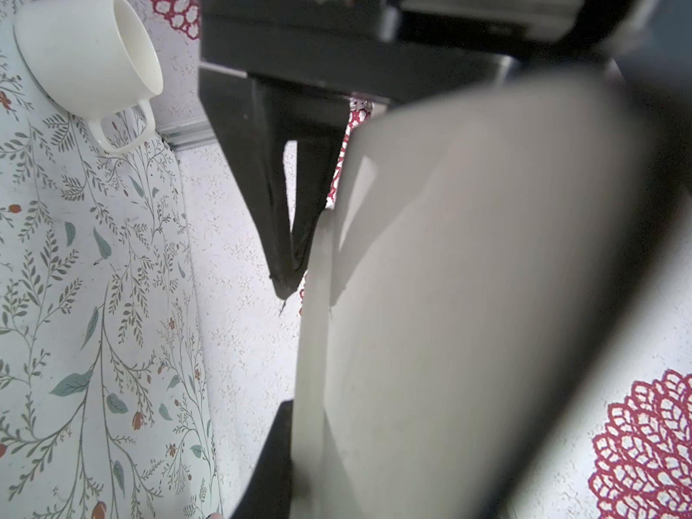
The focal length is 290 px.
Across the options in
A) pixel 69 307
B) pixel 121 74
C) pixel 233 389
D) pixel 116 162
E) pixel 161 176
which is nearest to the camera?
pixel 69 307

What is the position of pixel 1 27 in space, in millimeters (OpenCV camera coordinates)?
(-288, -182, 210)

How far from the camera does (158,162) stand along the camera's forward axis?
17.38 inches

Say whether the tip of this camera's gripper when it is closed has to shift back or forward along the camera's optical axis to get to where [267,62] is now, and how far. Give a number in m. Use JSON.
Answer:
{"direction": "back", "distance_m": 0.032}

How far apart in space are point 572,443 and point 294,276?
24.20 inches

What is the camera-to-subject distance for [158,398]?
0.325 m

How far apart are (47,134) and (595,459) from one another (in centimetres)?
83.1

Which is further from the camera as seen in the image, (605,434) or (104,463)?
(605,434)

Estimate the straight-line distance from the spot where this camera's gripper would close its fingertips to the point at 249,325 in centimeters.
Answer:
46.6

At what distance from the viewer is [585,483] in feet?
1.670

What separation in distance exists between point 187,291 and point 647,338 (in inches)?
30.85

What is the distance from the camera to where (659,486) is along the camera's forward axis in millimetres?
514

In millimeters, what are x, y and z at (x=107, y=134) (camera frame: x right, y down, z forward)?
(-291, -142, 322)

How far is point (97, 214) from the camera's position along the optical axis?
28.0cm

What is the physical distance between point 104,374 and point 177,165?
38.9 cm

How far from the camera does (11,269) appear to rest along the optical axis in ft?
0.606

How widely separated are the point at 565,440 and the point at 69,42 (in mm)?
805

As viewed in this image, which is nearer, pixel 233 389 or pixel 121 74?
pixel 121 74

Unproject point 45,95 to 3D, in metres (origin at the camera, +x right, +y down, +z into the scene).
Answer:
(-0.282, -0.144, 0.242)

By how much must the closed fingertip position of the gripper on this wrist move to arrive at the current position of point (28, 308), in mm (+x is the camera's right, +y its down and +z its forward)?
(-223, -14, 97)

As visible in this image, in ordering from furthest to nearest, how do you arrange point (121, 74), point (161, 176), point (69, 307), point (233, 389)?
point (233, 389) → point (161, 176) → point (121, 74) → point (69, 307)

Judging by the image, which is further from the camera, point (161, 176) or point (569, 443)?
point (569, 443)

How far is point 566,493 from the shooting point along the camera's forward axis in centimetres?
50.5

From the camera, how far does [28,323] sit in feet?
0.621

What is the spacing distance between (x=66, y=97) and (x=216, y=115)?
11.93 inches

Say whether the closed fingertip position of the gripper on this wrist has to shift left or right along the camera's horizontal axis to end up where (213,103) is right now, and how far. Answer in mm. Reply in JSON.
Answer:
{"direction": "left", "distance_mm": 27}

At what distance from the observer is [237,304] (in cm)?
52.8
